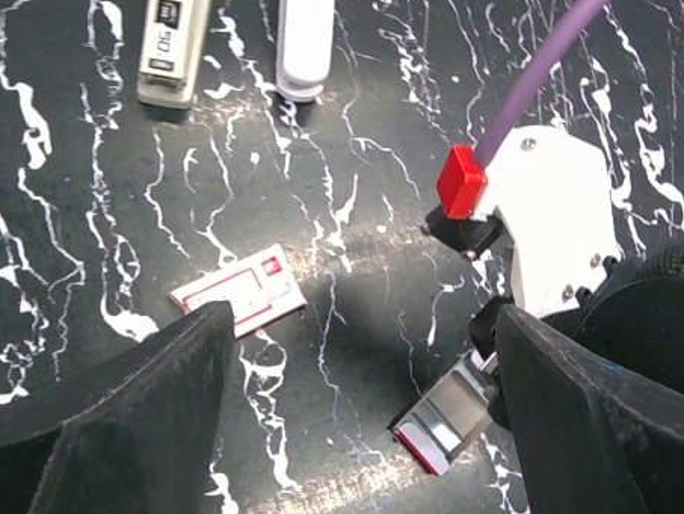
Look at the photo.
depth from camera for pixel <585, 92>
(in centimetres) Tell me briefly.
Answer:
That's 43.9cm.
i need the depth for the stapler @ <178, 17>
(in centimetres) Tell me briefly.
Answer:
About 33.3cm.
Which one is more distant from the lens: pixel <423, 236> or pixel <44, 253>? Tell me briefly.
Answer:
That would be pixel <423, 236>.
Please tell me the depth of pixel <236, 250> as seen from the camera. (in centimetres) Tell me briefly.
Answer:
Maybe 35.5cm.
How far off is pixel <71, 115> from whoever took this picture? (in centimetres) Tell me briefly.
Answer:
34.9cm or so.
